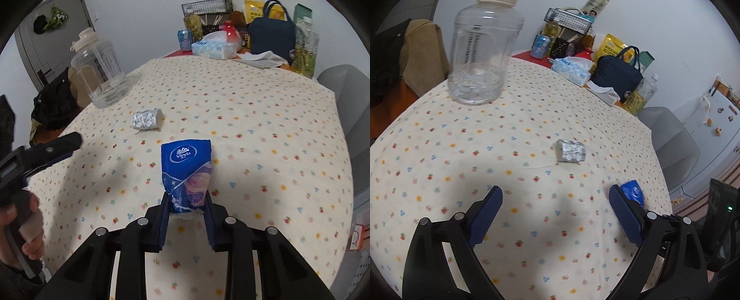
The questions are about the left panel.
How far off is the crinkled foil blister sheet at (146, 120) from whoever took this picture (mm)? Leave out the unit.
207

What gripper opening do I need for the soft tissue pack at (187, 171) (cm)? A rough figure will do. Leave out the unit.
4

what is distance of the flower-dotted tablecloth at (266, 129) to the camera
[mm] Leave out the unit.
184

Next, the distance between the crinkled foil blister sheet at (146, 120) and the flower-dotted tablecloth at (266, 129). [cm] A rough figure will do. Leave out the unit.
18

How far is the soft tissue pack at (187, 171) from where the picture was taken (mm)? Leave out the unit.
118

